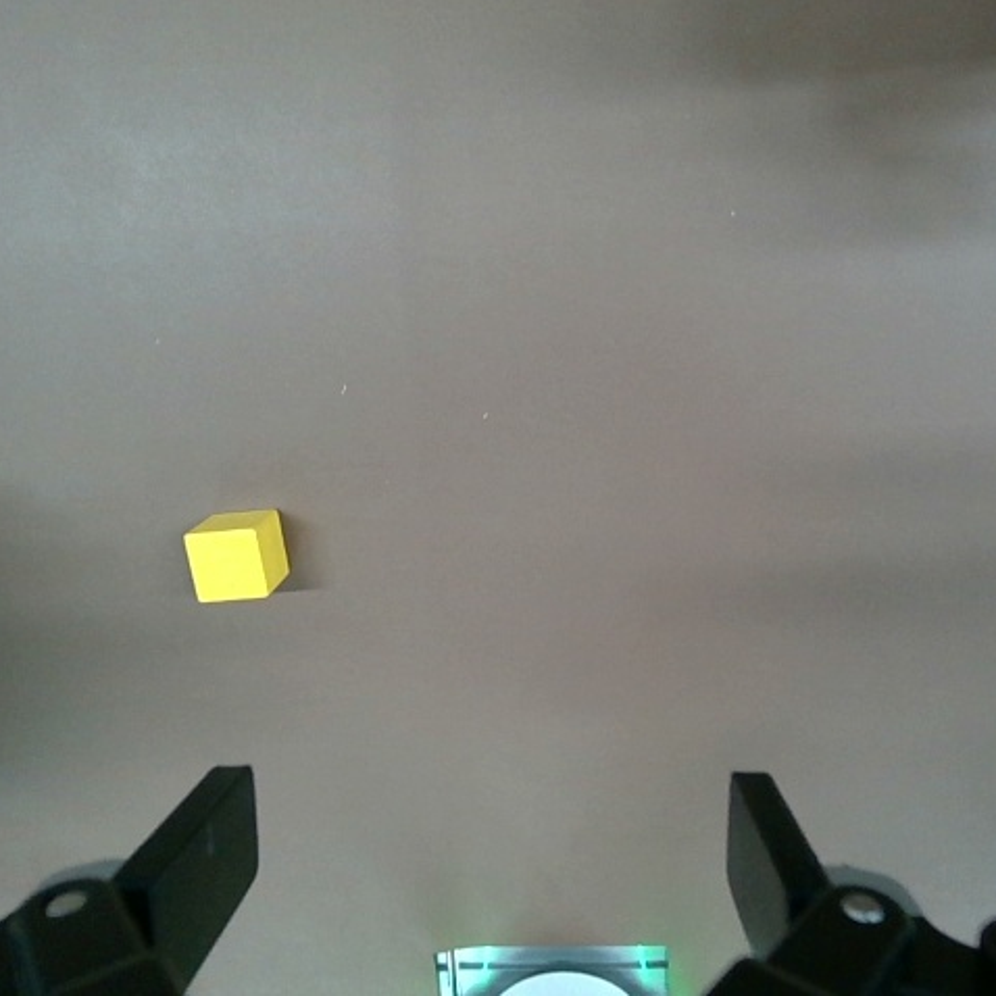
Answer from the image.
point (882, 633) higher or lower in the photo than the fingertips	Higher.
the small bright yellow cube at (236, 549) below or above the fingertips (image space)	Above.
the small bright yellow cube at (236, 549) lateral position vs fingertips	Left by 19.7 cm.
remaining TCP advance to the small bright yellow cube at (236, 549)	37.6 cm.
